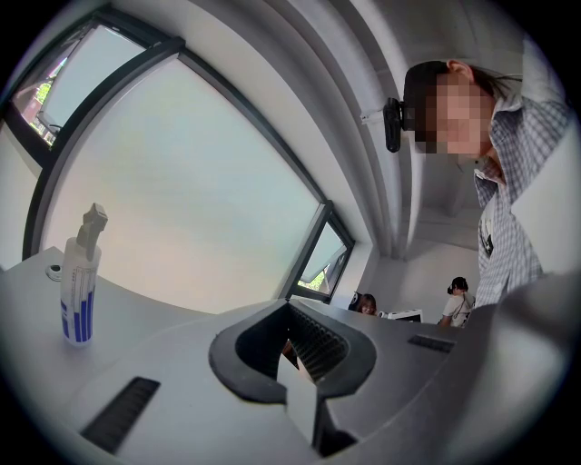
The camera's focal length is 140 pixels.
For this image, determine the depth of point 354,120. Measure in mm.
About 664 mm from the camera.
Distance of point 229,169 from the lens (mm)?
It's roughly 717 mm from the lens.
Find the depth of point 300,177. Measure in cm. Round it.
106 cm or so.
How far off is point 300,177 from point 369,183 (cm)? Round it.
Somewhere around 62 cm.
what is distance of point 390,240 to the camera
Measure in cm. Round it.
Roughly 174 cm.
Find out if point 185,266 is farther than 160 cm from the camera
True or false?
false
